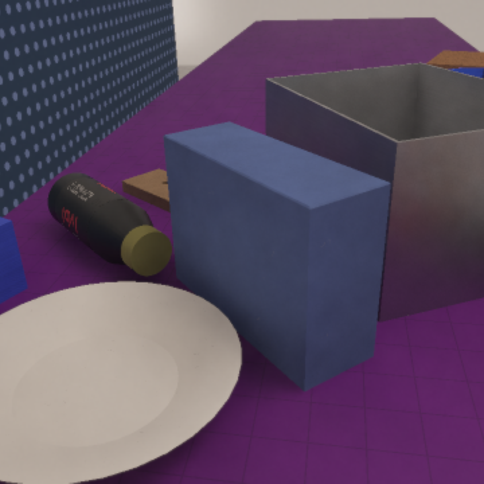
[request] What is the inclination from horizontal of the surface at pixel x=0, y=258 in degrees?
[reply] Approx. 90 degrees.
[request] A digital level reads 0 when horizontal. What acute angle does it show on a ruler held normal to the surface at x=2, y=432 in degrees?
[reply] Approx. 61 degrees.
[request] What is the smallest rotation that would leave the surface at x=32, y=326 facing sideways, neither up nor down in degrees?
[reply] Approx. 63 degrees.
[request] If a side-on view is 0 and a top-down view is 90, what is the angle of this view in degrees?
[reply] Approx. 27 degrees.
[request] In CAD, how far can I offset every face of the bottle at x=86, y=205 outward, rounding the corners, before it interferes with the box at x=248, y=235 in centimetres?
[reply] Approx. 0.4 cm.
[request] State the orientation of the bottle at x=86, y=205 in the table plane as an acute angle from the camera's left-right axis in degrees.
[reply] Approx. 52 degrees.
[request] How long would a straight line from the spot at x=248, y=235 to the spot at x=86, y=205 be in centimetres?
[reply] Approx. 15.7 cm.
